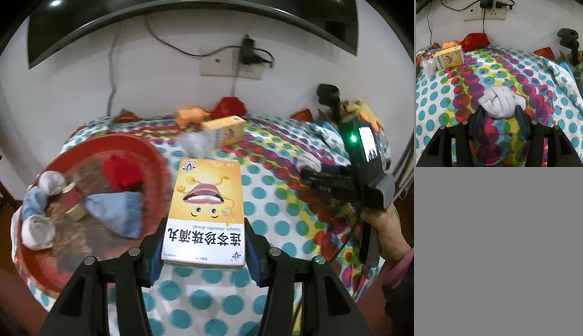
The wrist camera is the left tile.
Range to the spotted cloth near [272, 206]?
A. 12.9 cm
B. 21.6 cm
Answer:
B
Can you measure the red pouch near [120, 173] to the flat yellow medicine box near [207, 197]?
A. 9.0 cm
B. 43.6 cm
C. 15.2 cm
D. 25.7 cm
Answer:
C
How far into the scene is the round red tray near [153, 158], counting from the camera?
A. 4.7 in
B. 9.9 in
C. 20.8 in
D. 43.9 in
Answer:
B
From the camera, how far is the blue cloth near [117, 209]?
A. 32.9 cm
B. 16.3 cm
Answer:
B
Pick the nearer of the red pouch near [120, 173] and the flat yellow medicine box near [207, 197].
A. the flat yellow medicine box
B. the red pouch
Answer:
A
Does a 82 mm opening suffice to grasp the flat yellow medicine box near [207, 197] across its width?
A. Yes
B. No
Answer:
A
